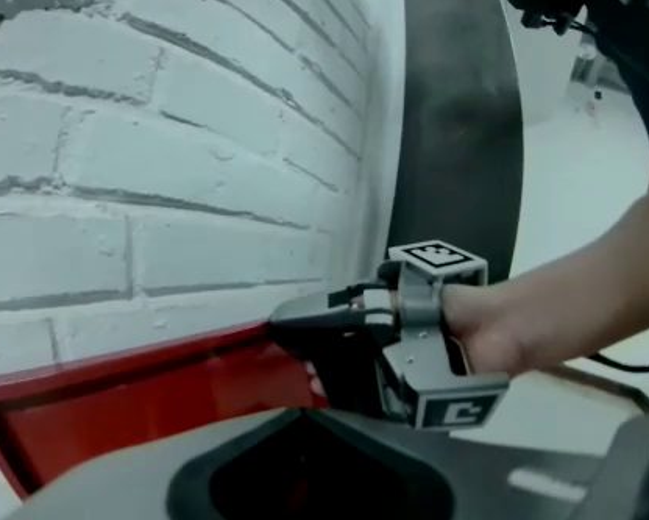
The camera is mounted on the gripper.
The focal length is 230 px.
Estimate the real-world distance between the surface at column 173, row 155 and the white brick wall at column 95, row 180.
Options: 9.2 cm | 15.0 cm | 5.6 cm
5.6 cm
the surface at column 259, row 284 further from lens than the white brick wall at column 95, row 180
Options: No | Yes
Yes
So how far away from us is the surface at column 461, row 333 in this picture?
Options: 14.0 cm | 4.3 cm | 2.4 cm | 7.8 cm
14.0 cm
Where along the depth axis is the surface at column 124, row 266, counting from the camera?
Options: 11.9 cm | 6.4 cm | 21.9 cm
11.9 cm
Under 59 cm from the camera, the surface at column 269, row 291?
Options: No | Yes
Yes
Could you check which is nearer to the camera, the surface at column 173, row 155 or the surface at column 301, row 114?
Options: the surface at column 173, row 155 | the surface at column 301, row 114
the surface at column 173, row 155
